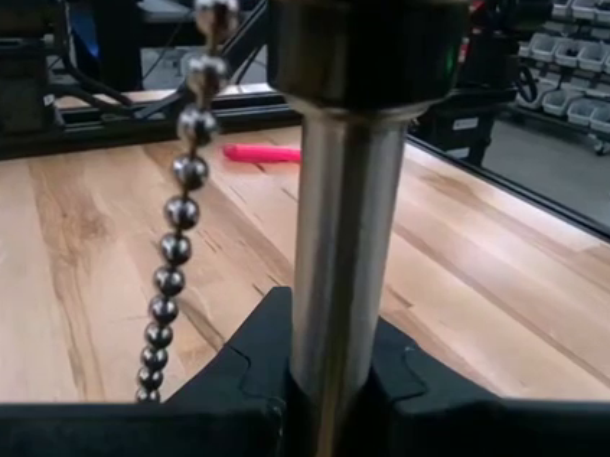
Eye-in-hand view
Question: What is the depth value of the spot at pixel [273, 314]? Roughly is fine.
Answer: Estimated at 9 cm.

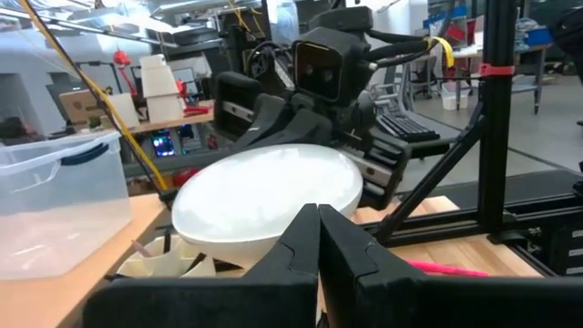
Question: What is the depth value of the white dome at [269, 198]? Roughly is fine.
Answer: Estimated at 14 cm.

